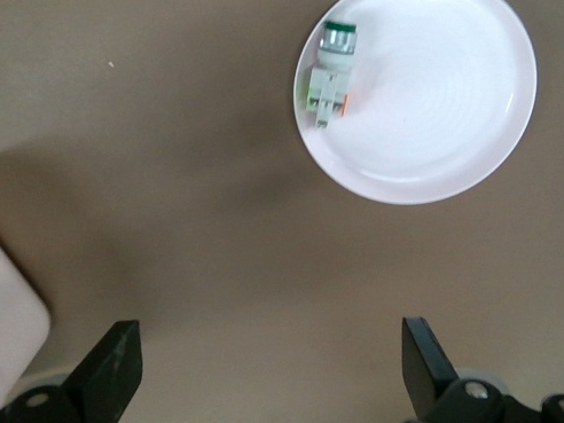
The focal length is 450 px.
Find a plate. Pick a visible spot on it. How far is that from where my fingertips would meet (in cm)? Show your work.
Where the fingertips would meet: pixel (271, 327), depth ≈ 16.4 cm
Plate: pixel (439, 109), depth ≈ 36.1 cm
Ahead = object depth - fingertip depth = 36.1 - 16.4 = 19.7 cm
Right of the fingertips ≈ 12.4 cm
Down from the fingertips ≈ -10.6 cm
Straight-line distance = √(ahead² + right² + down²) = √(19.7² + 12.4² + (-10.6)²) = 25.6 cm
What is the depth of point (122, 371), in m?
0.13
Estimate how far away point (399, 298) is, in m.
0.45
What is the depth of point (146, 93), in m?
0.39
